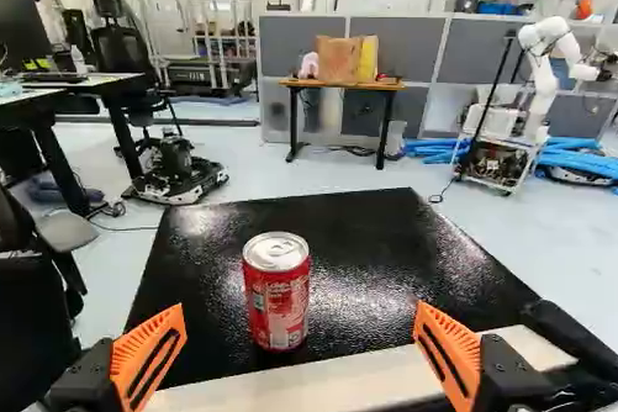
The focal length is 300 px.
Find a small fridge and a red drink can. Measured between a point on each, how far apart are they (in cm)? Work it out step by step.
Small fridge: at (386, 230), depth ≈ 46.0 cm
Red drink can: at (278, 297), depth ≈ 23.8 cm
Gap across the image ≈ 16.8 cm
Depth gap = 46.0 - 23.8 = 22.2 cm
Straight-line distance = sqrt(gap across the image^2 + depth gap^2) = sqrt(16.8^2 + 22.2^2) = 27.8 cm
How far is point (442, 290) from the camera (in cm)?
35.3
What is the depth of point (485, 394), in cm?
11.3
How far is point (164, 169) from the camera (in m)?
2.240
